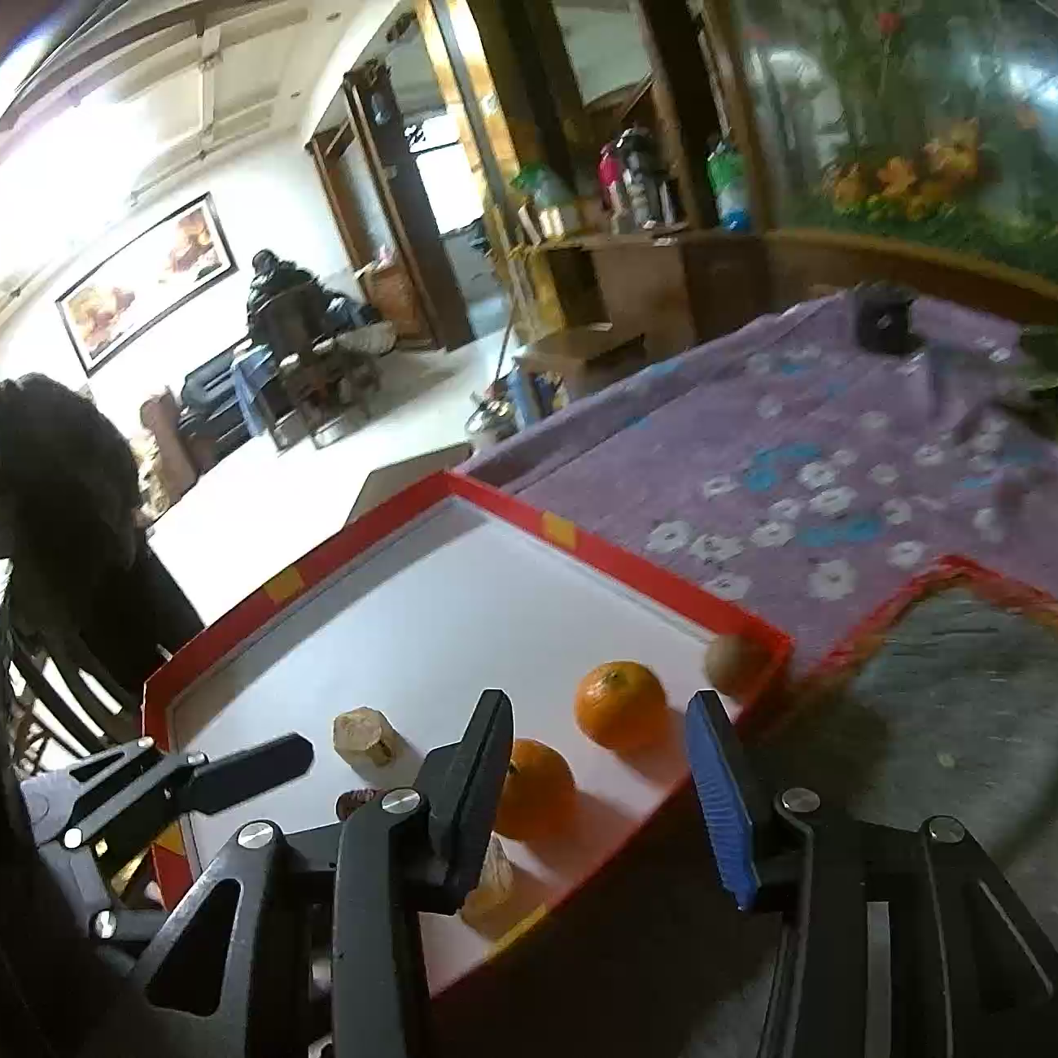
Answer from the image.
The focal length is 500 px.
Q: To reach the purple floral cloth near (797, 472), does the round fruit near (620, 706) need to go left or right, judging by the image?
A: right
Q: Is the round fruit near (620, 706) narrow enough for gripper fingers that max out at 8 cm?
A: yes
Q: Tell me whether the purple floral cloth near (797, 472) has to head closer to the camera or farther from the camera to reach the round fruit near (620, 706).
A: closer
Q: In terms of distance from the camera, is the purple floral cloth near (797, 472) closer or farther than the brown fruit near (733, 659)?
A: farther
Q: From the round fruit near (620, 706), is the purple floral cloth near (797, 472) down or up in the frame?
A: up
Q: Up or down in the image: which way must the brown fruit near (733, 659) move to reach the purple floral cloth near (797, 472)?
A: up
